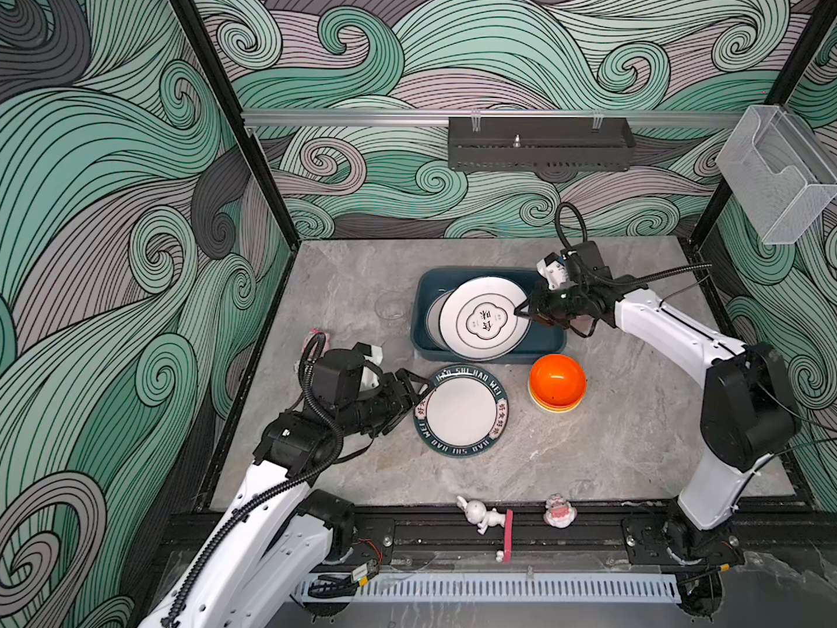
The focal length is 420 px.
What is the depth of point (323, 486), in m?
0.82
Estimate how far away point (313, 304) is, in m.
1.10
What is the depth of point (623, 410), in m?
0.92
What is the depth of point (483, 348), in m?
0.85
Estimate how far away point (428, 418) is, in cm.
88.4
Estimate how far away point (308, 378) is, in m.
0.56
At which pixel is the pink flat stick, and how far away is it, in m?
(509, 514), 0.743 m
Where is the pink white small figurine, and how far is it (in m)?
(559, 512), 0.747 m
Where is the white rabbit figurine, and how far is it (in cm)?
(476, 512), 75.2 cm
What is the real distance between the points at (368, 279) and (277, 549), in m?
0.69
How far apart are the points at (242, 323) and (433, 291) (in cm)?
46.6
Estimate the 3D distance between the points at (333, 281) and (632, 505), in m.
0.88
